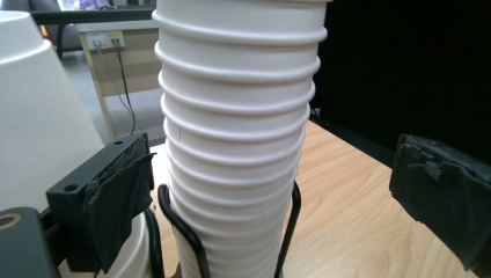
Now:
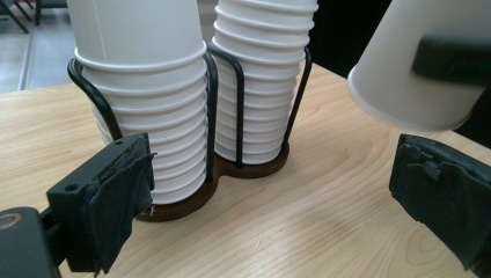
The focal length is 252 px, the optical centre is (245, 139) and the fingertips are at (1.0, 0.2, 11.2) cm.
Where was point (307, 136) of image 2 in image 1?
[307, 249]
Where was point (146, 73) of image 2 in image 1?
out of view
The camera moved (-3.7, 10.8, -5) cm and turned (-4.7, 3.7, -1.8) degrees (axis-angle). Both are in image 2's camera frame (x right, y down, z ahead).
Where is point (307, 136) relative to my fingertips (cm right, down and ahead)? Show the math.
In image 1: (307, 249)
Lens distortion: small
Corrected for the turn = (307, 249) rotated by (4.7, -3.7, 1.8) degrees = (285, 225)
Disparity in y = 225 - 136 = 89 px
Pixels from centre = 225 - 139 = 86 px
Depth = (focal length * move down - pixels from centre * move ahead) / disparity = (252 * 10.8 - 86 * (-5)) / 89 = (2721.6 - (-430)) / 89 = 3151.6 / 89 = 35.4 cm
Right of the camera = (x - centre x) * depth / focal length = (307 - 245) * 35.4 / 252 = 8.7 cm
Down from the camera = (y - centre y) * depth / focal length = (136 - 139) * 35.4 / 252 = -0.4 cm
Offset = (right, down, depth) - fingertips = (8.7, -0.4, 35.4) - (1.0, 0.2, 11.2) = (7.7, -0.6, 24.2) cm
Between the fingers? no
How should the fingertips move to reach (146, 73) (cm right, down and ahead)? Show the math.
In image 1: out of view, so can't triangulate
Estimated depth: about 15.1 cm
Right of the camera = (x - centre x) * depth / focal length = (146 - 245) * 15.1 / 252 = -5.9 cm
Down from the camera = (y - centre y) * depth / focal length = (73 - 139) * 15.1 / 252 = -4.0 cm
Offset = (right, down, depth) - fingertips = (-5.9, -4.0, 15.1) - (1.0, 0.2, 11.2) = (-6.9, -4.2, 3.9) cm
Between the fingers? no
